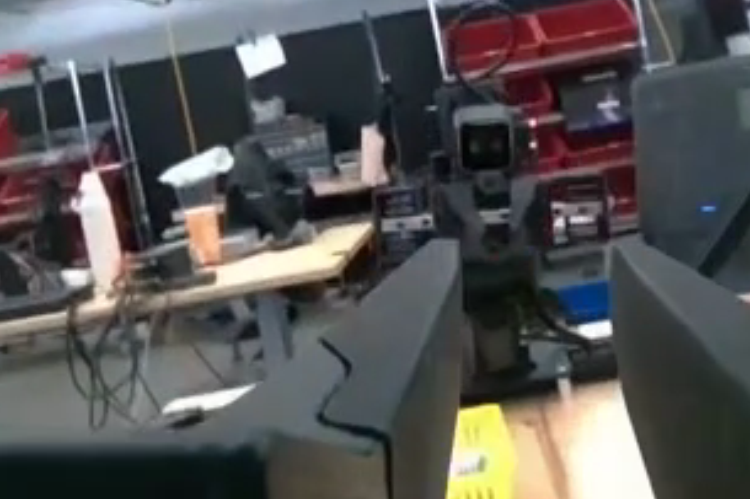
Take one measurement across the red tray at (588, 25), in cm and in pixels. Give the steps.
True size ≈ 51.3 cm
Edge pixels: (542, 33), (632, 17)
Size in the image = √((632 − 542)² + (33 − 17)²) = 91 px
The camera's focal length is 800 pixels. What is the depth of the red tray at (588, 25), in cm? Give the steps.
Depth = focal length × true size ÷ size in the image = 800 × 51.3 ÷ 91 = 451.0 cm
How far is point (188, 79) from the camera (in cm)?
458.7
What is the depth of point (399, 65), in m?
4.495
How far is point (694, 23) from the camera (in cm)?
417.5
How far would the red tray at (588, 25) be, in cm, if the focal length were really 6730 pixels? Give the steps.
Depth = focal length × true size ÷ size in the image = 6730 × 51.3 ÷ 91 = 3793.9 cm
